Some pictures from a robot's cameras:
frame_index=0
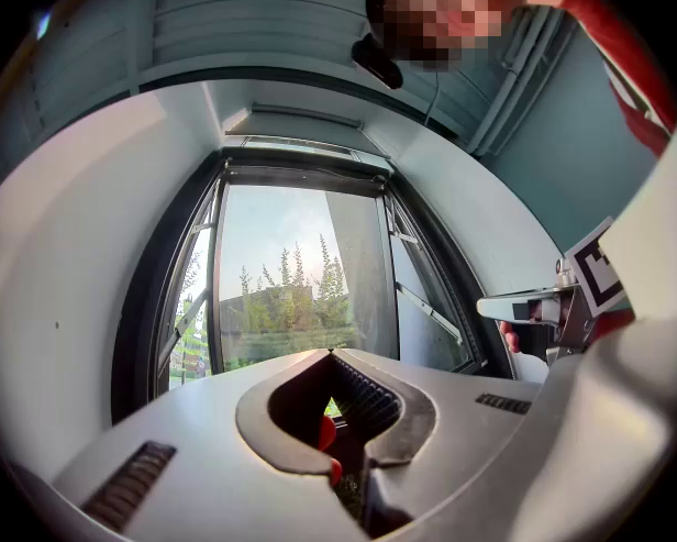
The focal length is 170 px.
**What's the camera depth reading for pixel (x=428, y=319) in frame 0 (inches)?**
20.8 inches

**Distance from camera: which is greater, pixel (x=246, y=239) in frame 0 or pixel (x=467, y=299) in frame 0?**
pixel (x=246, y=239) in frame 0

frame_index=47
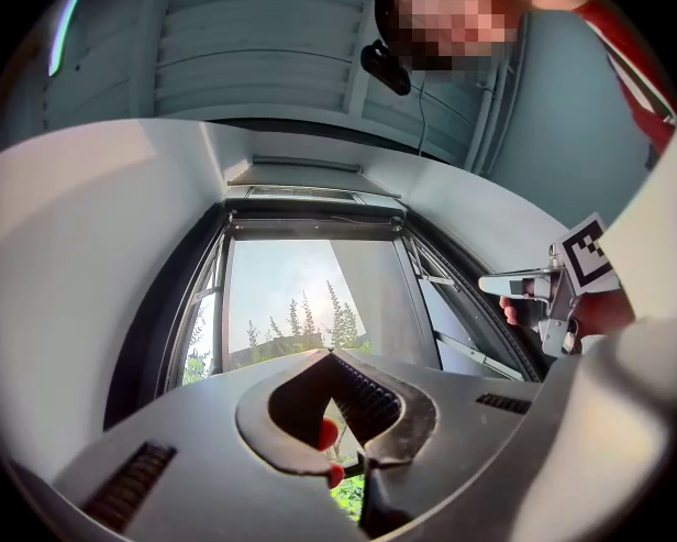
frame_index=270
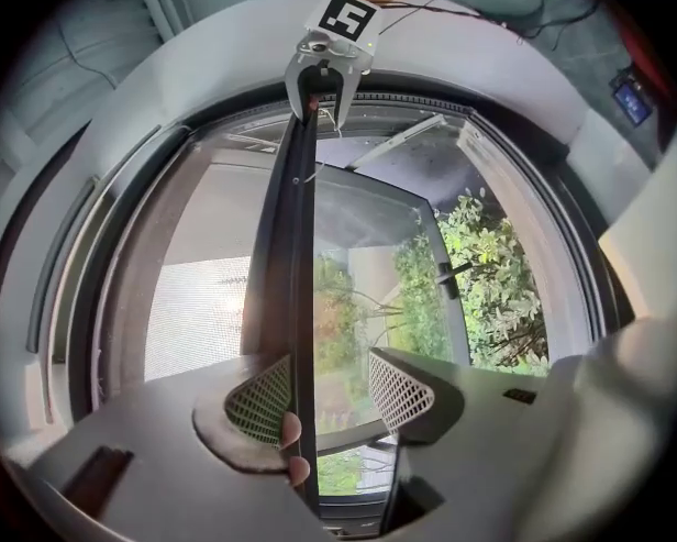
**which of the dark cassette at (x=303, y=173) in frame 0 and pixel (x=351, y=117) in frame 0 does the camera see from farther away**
pixel (x=351, y=117) in frame 0

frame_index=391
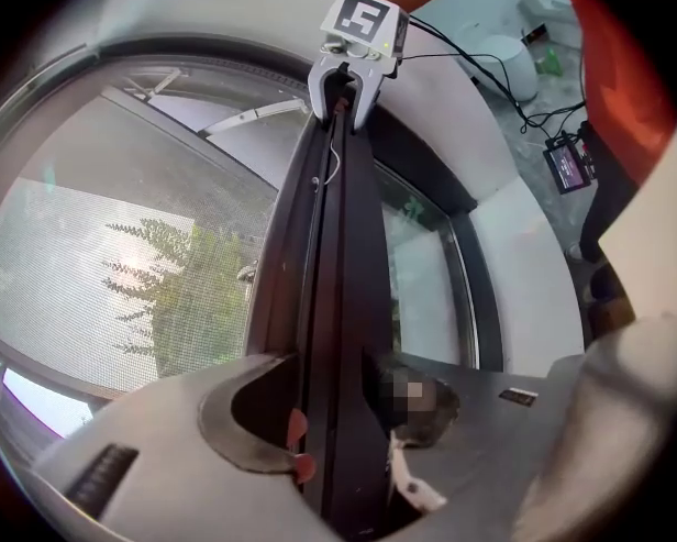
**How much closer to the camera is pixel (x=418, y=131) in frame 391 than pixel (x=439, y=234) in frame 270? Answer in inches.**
6.6 inches

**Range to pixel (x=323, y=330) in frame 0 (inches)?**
22.6 inches

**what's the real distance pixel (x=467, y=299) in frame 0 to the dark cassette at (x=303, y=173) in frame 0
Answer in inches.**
27.0 inches

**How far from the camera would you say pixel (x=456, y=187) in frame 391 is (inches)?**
20.4 inches

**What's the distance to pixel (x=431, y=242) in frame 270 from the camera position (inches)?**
21.5 inches

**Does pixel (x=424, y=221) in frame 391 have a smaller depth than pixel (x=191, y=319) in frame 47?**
no

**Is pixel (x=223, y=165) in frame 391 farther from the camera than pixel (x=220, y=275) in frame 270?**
yes

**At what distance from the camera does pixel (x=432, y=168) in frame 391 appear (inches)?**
18.2 inches

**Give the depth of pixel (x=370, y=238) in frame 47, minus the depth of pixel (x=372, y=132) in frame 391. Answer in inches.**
11.6 inches

